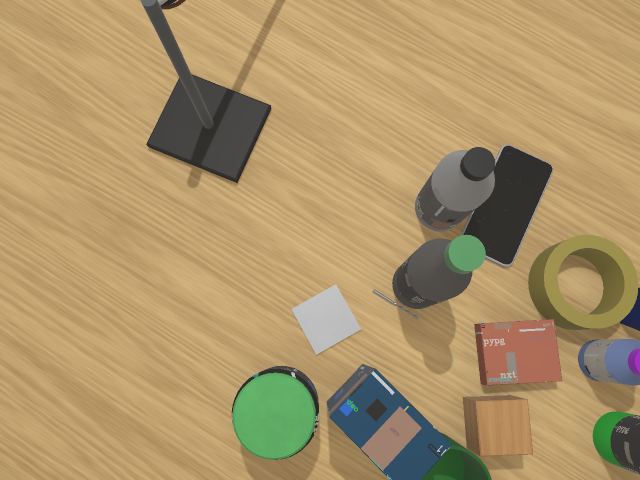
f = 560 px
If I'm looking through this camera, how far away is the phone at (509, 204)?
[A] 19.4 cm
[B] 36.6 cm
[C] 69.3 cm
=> C
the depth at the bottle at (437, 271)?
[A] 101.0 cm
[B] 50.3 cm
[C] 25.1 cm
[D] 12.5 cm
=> B
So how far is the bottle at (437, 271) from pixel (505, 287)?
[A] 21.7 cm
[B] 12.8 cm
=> A
